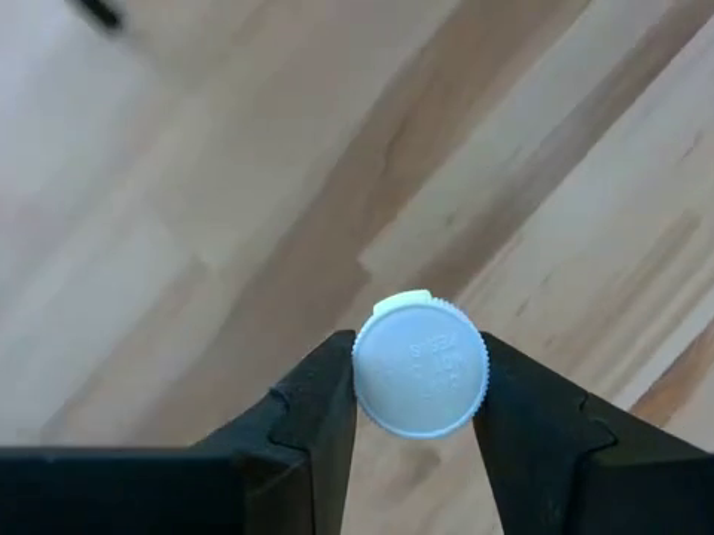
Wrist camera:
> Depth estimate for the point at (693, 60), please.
21.5 cm
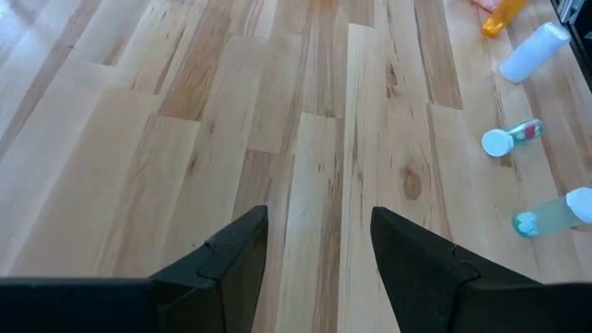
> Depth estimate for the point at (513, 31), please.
40.6 cm
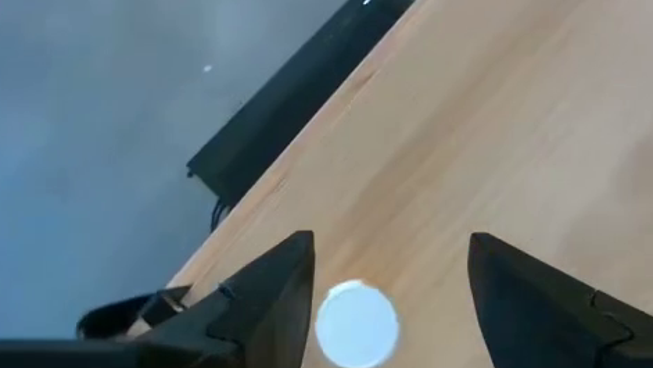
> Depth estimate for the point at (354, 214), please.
21.5 cm
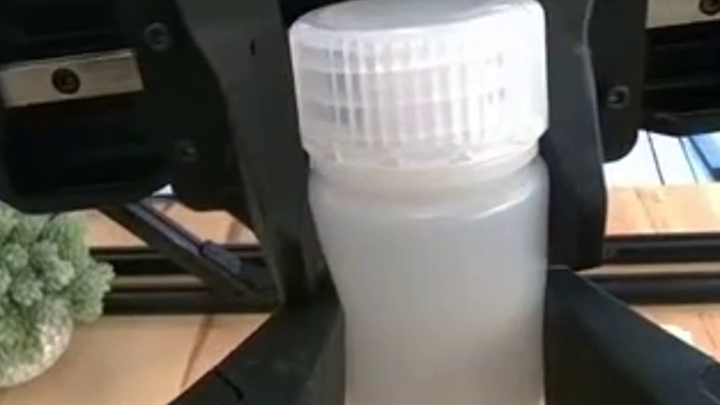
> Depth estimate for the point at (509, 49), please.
8.7 cm
